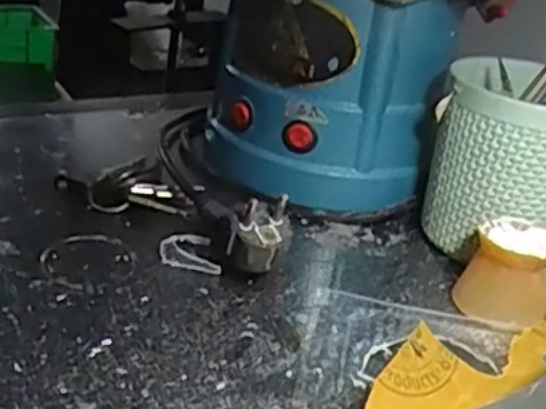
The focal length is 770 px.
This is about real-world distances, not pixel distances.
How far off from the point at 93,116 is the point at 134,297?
277 mm

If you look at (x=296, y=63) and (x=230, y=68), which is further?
(x=230, y=68)

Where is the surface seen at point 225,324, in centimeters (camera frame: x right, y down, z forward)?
(-2.4, 6.0, 39.0)

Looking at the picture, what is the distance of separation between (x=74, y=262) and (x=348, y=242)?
170mm

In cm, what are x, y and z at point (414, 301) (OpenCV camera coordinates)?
(7.7, 5.3, 43.0)

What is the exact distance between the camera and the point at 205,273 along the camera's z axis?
1.410 ft

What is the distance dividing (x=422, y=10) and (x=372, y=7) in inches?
1.26

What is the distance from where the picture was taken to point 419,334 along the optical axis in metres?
0.35

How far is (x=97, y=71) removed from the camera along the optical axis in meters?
0.93

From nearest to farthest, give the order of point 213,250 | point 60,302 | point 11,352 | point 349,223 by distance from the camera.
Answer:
point 11,352 → point 60,302 → point 213,250 → point 349,223

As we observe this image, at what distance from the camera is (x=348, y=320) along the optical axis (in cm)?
40.0

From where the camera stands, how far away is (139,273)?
0.42 metres

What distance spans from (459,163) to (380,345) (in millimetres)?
130

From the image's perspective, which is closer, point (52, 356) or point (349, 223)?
point (52, 356)

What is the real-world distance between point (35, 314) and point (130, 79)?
639 millimetres

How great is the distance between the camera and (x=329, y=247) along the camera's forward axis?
1.586 ft

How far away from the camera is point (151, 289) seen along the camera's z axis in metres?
0.41

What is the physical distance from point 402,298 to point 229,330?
104mm

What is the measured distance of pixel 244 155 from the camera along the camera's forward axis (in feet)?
1.69

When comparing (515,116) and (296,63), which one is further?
(296,63)

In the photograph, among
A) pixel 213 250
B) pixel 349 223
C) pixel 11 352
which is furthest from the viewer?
pixel 349 223

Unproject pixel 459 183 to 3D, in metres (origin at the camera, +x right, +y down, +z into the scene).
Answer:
(0.109, -0.012, 0.457)

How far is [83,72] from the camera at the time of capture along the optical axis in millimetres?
917
